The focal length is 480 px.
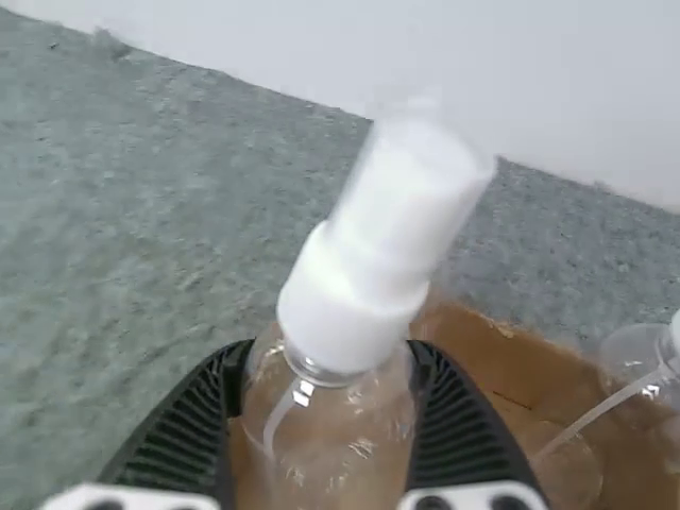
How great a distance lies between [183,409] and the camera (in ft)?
0.310

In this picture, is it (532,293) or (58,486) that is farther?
(532,293)

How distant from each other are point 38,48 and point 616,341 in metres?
0.483

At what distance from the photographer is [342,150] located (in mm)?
349

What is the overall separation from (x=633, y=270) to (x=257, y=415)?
0.270 metres

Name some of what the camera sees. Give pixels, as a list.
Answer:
- clear bottle (324, 425)

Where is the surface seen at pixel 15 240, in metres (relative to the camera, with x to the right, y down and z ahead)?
(-0.195, -0.009, 0.279)

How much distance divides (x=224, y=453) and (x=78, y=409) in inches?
6.74

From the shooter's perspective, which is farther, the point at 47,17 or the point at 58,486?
the point at 47,17

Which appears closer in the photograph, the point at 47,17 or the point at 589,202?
the point at 589,202

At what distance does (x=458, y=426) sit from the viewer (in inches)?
3.69

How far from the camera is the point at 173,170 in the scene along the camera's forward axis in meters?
0.325

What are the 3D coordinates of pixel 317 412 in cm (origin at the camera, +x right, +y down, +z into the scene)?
(-0.8, 3.6, 11.0)

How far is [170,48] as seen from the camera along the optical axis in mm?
405

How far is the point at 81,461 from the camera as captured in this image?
20.6 cm

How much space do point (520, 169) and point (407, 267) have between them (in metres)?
0.295

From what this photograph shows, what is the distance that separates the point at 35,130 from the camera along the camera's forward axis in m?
0.343

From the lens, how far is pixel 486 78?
31.8 centimetres
